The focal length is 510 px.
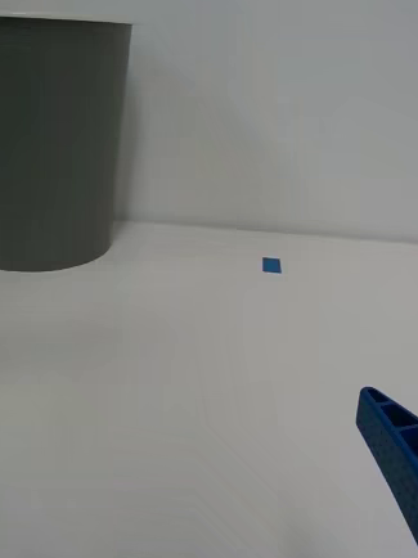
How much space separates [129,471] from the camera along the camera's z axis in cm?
27.5

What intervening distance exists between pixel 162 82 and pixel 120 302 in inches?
10.91

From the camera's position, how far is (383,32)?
0.550m

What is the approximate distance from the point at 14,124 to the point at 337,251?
384 mm

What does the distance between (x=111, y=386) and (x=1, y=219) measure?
8.42 inches

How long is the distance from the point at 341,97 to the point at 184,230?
0.781 ft

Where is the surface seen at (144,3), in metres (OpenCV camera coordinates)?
(-0.069, -0.299, 0.532)

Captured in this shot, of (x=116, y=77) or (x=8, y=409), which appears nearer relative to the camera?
(x=8, y=409)

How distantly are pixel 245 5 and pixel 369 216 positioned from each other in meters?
0.291

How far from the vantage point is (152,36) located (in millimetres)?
548

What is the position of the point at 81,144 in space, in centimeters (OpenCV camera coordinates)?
(-11.5, -12.2, 44.7)

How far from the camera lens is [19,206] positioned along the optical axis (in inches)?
17.73

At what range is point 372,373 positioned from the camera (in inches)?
15.10

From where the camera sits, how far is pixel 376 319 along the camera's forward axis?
46.1 centimetres

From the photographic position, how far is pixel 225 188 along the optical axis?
2.064 ft

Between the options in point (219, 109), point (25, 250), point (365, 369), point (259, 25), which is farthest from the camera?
point (219, 109)

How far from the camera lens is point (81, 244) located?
0.499 meters

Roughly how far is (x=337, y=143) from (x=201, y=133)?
16.1cm

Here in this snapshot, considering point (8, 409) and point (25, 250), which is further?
point (25, 250)

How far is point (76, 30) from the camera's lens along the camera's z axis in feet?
1.272

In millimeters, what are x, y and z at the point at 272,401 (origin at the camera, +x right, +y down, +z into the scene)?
(41, 81, 342)

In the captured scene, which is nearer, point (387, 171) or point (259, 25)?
point (259, 25)

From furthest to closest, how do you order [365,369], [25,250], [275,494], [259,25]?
[259,25]
[25,250]
[365,369]
[275,494]
